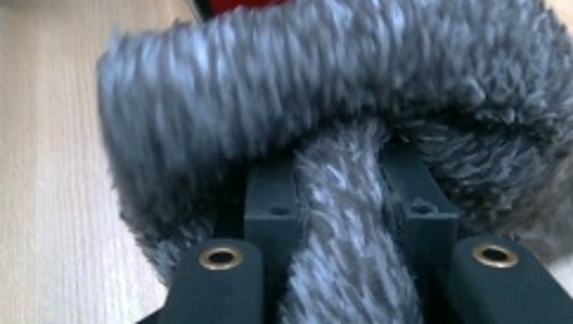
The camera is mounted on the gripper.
From the camera, how far is the spot at <436, 206>? No need to be exact. Say it as you would aloud.
Answer: three inches
Check whether the spot at <254, 273> lies at a greater depth than the spot at <102, 190>.
Answer: no
Depth reading at the spot at <358, 13>? No need to be exact. Say it as you would aloud.
Answer: three inches
Let me know the depth of the spot at <192, 176>. No need to be exact. Say it as you would aloud.
Answer: three inches
